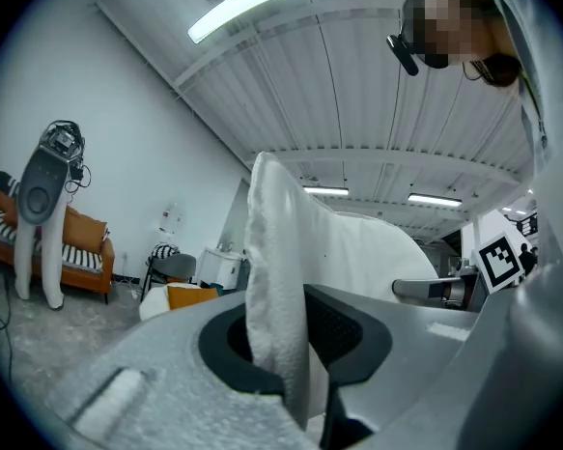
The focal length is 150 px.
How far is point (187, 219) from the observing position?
2.207 metres

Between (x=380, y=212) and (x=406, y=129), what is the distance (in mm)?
2828

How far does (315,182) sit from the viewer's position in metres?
2.696

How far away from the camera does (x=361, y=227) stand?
0.624ft

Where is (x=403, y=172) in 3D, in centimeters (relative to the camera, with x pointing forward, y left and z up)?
(207.9, -222.9, 94.6)

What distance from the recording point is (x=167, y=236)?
177.2 centimetres

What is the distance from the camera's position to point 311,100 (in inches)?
58.61

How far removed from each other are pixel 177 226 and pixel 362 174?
3366 mm

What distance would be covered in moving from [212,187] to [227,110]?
4.546 feet

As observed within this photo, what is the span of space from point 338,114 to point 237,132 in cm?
183.3

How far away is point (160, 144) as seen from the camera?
1.568 meters

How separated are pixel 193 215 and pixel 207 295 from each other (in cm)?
145.9

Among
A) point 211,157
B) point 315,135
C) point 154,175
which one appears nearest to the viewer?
point 154,175

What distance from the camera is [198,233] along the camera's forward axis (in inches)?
95.44

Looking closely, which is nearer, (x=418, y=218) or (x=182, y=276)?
(x=182, y=276)

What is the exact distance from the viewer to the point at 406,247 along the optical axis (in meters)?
0.180

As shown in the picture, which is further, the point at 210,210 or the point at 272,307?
the point at 210,210

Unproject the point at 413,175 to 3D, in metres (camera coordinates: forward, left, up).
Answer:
(2.023, -2.453, 0.898)

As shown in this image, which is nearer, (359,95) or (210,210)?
(359,95)

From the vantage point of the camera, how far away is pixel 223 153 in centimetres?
260.4

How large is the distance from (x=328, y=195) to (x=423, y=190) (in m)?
2.336

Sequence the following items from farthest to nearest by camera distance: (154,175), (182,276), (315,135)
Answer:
(315,135) > (154,175) > (182,276)

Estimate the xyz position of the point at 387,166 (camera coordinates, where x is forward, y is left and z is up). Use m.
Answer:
(2.116, -1.894, 1.030)
